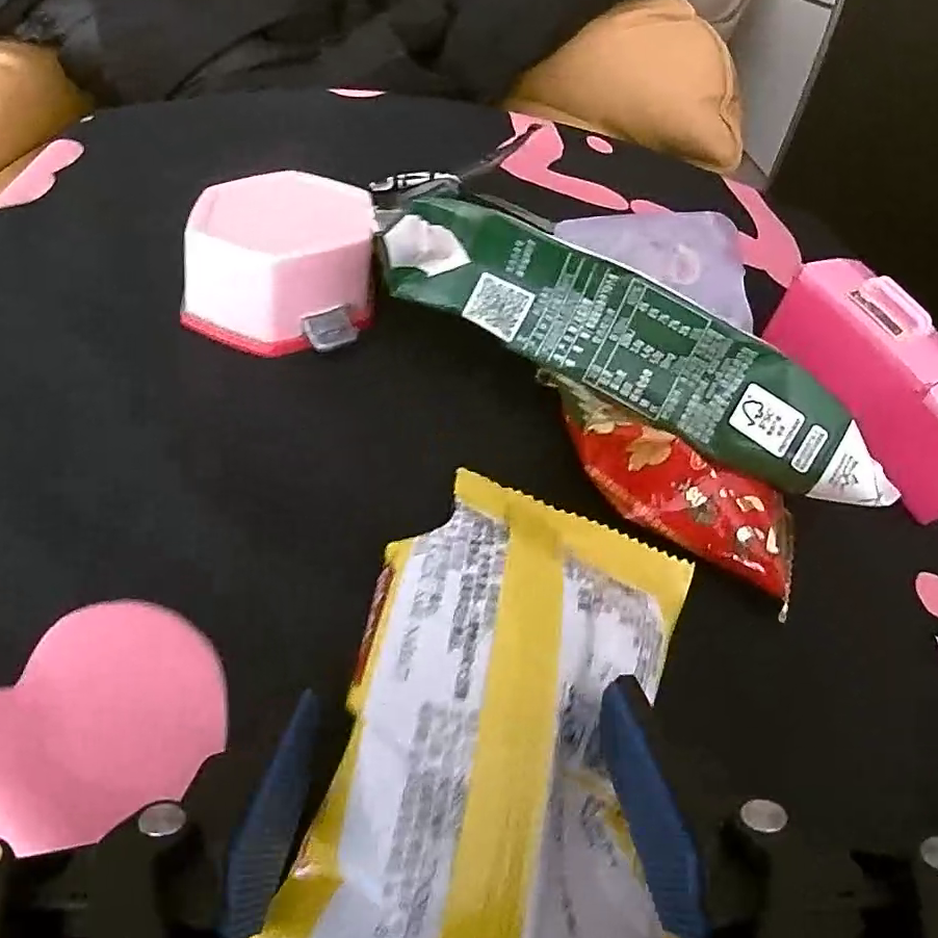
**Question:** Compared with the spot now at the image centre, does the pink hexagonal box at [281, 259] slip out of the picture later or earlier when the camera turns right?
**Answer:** earlier

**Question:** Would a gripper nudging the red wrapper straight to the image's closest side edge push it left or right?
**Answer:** right

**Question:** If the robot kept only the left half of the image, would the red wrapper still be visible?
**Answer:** no

